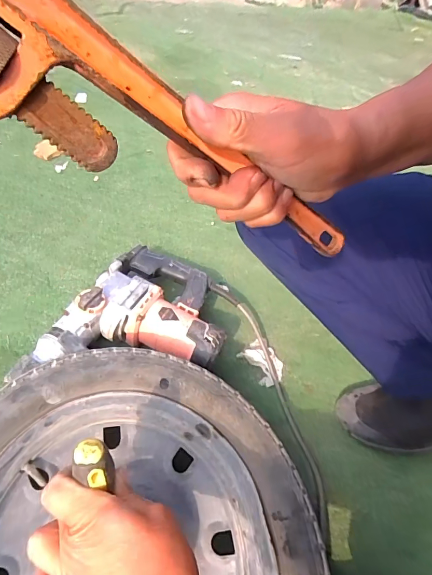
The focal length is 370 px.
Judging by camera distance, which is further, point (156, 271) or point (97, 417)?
point (156, 271)

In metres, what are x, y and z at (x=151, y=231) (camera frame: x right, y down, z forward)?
(-0.157, -0.134, 0.830)

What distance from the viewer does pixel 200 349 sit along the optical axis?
0.571m

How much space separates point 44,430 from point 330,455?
16.34 inches

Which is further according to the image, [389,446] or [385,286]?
[389,446]

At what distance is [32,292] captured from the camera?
0.661 meters

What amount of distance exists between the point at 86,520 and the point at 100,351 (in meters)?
0.215

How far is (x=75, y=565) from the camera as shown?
27.4 centimetres

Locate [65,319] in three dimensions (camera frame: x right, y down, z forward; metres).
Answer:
(-0.241, 0.048, 0.558)

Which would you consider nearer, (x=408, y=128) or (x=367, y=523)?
(x=408, y=128)

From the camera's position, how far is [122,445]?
47.5 centimetres

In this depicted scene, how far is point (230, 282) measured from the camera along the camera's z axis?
78.3 cm

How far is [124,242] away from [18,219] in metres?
0.247

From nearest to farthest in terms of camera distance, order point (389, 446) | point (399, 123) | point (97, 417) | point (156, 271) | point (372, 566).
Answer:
point (399, 123) < point (97, 417) < point (372, 566) < point (389, 446) < point (156, 271)

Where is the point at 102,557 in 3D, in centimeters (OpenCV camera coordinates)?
(-8.3, 18.8, 27.2)

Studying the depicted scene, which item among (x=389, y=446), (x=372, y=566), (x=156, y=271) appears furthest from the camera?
(x=156, y=271)

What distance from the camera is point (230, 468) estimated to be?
1.529 ft

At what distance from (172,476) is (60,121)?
0.438m

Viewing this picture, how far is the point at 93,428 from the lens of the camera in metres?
0.462

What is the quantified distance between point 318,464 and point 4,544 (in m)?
0.418

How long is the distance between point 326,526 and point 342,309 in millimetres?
275

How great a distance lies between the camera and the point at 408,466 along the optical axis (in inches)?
24.39

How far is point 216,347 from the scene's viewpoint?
0.580 m
